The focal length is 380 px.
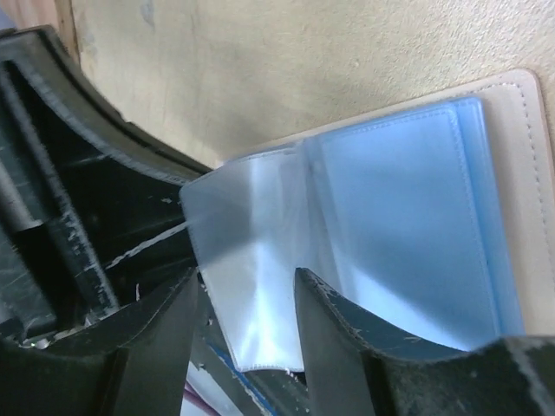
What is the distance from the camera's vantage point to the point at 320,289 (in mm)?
114

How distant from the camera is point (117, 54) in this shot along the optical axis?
26.7cm

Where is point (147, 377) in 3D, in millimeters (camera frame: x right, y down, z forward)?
(-27, 35, 75)

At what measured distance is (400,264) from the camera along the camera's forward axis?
0.477 ft

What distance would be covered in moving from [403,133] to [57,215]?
0.381ft

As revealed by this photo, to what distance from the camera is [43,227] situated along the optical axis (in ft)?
0.386

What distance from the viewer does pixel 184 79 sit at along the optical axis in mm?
218

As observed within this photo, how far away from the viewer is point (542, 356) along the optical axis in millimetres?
34

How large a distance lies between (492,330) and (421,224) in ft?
0.135

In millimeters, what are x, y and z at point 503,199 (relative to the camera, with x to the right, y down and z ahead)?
(68, -2, 119)

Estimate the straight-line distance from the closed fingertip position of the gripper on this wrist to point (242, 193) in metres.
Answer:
0.034

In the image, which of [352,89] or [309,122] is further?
[309,122]

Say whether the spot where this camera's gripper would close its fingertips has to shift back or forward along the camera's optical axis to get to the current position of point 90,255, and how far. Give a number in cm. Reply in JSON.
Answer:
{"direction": "back", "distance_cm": 2.2}

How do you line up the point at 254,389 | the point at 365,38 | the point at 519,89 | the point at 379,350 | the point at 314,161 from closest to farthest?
1. the point at 379,350
2. the point at 519,89
3. the point at 365,38
4. the point at 314,161
5. the point at 254,389

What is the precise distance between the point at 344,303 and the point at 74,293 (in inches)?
3.74

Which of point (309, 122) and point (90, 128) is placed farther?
point (309, 122)

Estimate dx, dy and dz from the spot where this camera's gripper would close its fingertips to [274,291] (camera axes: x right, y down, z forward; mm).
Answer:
(12, 8, 15)

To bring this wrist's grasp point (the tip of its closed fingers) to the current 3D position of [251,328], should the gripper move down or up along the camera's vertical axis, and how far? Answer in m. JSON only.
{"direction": "down", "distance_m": 0.025}

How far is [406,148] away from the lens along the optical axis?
0.131 meters

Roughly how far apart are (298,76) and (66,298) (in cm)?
12.4

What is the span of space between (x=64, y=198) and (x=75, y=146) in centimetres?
1.7

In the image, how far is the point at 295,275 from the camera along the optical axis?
151 mm

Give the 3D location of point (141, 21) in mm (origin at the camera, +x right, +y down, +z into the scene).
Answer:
(-84, -116, 227)

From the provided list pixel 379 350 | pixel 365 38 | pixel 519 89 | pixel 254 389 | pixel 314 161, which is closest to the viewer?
pixel 379 350

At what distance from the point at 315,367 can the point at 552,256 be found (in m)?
0.077

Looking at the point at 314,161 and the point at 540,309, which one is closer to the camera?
the point at 540,309

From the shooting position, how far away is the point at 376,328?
0.086m
